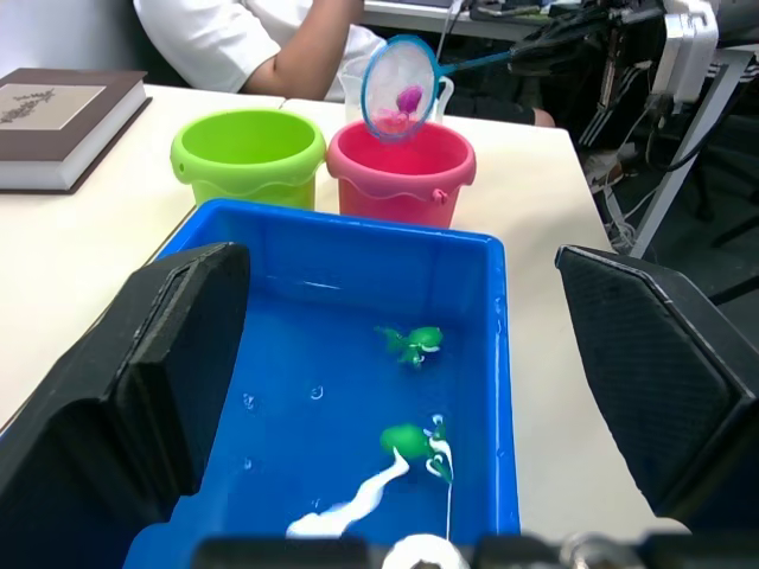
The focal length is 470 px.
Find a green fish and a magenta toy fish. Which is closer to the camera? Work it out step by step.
Green fish: at (425, 340), depth ~ 30.0 cm
Magenta toy fish: at (409, 100), depth ~ 37.6 cm
Compare the depths: 30.0 < 37.6
Closer: green fish
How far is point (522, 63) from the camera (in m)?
0.360
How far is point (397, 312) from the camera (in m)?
0.321
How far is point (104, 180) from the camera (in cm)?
49.8
